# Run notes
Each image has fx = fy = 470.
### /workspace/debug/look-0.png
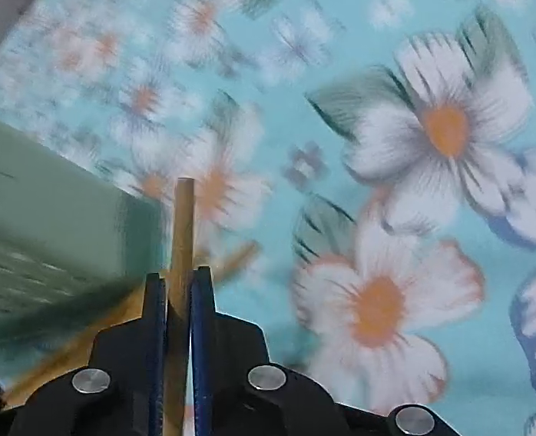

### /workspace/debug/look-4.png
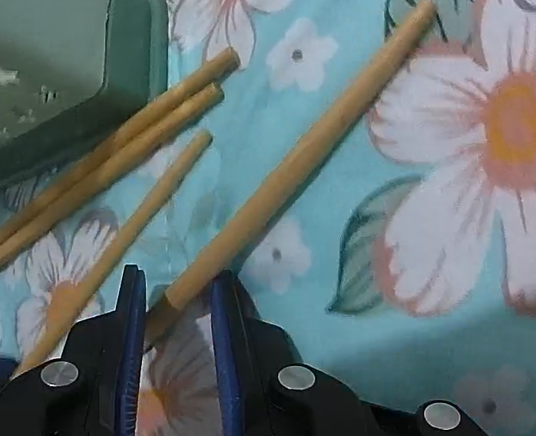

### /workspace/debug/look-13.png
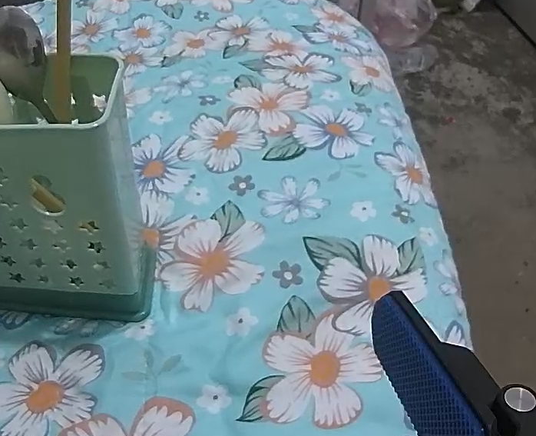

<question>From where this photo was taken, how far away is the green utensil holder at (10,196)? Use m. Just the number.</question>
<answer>0.194</answer>
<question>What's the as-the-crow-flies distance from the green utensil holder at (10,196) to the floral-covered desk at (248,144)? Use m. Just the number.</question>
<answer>0.206</answer>
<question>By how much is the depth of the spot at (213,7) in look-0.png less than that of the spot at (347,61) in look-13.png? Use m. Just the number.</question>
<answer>0.213</answer>
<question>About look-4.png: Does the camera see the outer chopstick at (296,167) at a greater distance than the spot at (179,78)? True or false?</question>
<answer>false</answer>
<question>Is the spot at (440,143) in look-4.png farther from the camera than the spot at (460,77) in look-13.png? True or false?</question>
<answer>false</answer>
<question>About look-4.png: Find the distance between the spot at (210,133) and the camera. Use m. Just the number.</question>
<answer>0.127</answer>
